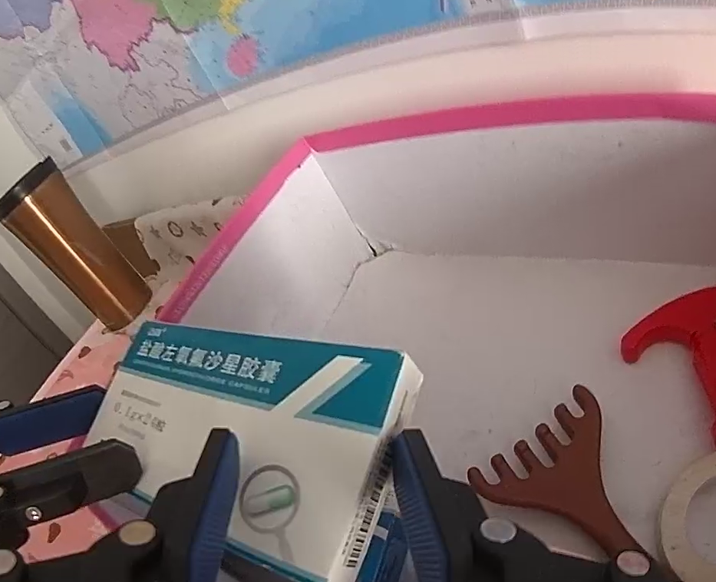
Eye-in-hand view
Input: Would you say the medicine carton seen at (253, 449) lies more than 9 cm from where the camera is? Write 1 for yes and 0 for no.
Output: 1
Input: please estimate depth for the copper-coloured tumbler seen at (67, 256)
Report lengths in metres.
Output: 0.407 m
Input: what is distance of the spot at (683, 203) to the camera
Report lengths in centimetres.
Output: 19.6 cm
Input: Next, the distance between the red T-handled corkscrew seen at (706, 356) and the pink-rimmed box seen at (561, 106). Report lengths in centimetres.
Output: 13.2 cm
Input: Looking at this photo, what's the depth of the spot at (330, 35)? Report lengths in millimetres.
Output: 268 mm
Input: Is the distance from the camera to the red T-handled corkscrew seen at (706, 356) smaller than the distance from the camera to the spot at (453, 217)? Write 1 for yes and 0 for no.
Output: 1
